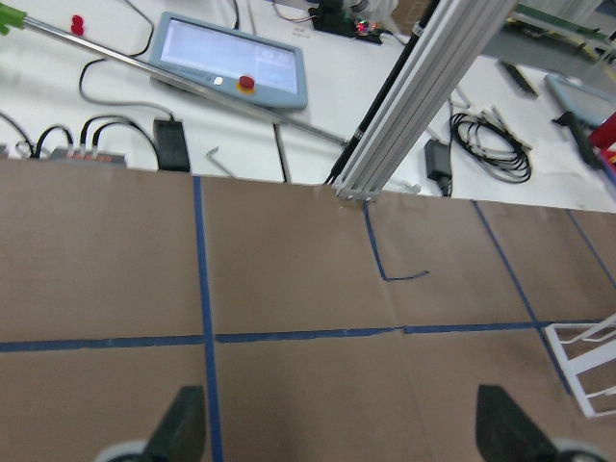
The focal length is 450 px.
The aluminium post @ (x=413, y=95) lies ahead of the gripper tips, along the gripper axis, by 38.4 centimetres.
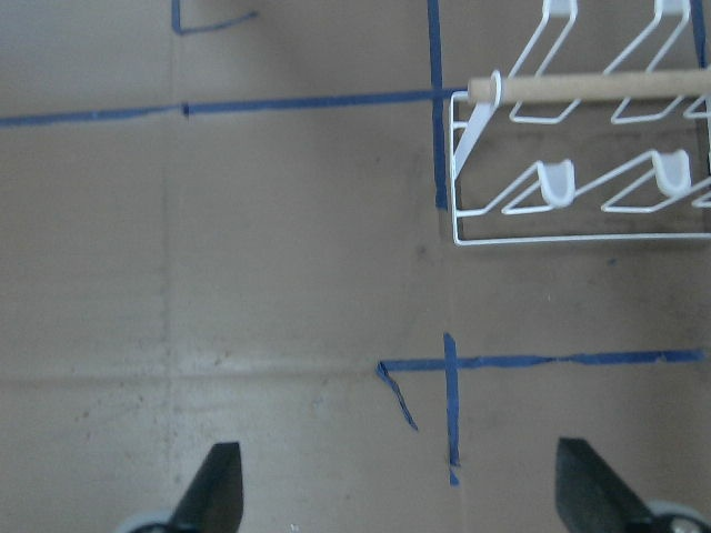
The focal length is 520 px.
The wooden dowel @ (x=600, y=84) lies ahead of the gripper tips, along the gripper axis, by 14.5 centimetres.
